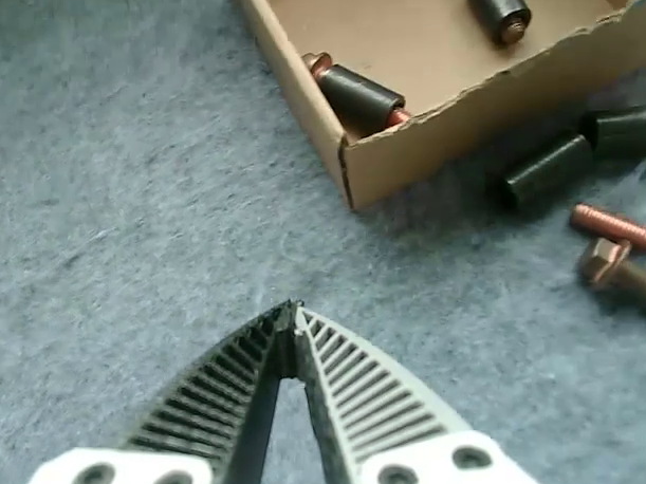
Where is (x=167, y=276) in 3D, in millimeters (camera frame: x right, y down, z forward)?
(-66, 14, 201)

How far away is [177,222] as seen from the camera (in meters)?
0.21

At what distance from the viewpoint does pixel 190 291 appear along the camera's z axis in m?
0.20

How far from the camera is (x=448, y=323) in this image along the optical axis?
0.17m

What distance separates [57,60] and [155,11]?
0.198 feet

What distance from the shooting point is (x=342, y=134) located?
0.491ft

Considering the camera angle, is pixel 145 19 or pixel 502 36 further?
pixel 145 19

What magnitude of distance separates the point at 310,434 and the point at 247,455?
8.4cm

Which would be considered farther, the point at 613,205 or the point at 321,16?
the point at 321,16

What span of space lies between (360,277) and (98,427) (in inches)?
4.52

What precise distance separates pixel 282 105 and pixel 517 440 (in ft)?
0.55

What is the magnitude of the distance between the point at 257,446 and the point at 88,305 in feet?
0.45

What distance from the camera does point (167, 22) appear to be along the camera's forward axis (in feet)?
0.85

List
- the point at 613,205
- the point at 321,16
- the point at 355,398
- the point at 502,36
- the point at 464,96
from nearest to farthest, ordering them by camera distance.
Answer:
the point at 355,398 < the point at 464,96 < the point at 613,205 < the point at 502,36 < the point at 321,16

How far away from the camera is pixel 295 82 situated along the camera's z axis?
173 millimetres

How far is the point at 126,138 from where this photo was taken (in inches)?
9.18

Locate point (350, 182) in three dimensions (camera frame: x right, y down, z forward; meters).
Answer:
(0.010, -0.022, 0.174)

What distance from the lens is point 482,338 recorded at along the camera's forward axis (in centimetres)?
17.1

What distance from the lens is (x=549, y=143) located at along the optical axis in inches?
7.13

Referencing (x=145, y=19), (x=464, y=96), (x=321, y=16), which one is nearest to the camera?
(x=464, y=96)

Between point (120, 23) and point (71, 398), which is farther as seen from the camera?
point (120, 23)

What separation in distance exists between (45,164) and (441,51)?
0.20 m

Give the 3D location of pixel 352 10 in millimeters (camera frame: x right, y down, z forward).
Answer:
(15, -114, 236)
